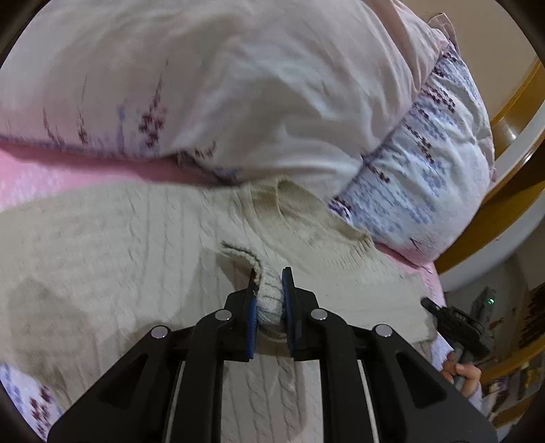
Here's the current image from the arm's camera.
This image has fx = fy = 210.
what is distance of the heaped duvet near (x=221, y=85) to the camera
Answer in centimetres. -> Approximately 10.8 cm
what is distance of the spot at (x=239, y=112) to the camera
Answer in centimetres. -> Approximately 12.5 cm
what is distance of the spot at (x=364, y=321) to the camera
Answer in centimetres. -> Approximately 21.2 cm
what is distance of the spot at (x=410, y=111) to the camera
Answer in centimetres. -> Approximately 21.7 cm
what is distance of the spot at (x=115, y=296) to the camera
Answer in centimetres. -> Approximately 10.1 cm
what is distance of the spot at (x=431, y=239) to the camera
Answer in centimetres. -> Approximately 31.6 cm
